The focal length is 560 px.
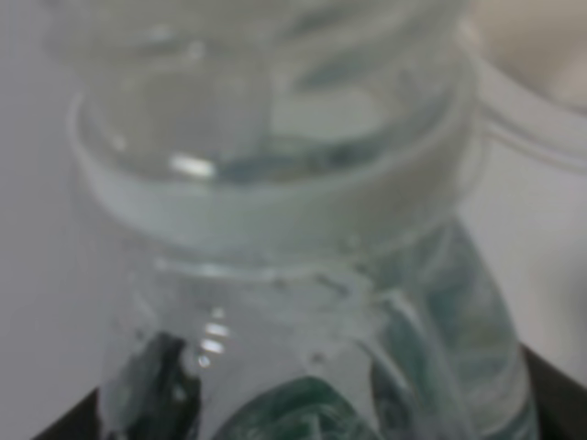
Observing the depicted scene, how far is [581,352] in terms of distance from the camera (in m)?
0.243

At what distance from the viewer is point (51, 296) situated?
0.262 meters

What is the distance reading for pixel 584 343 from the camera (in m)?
0.240
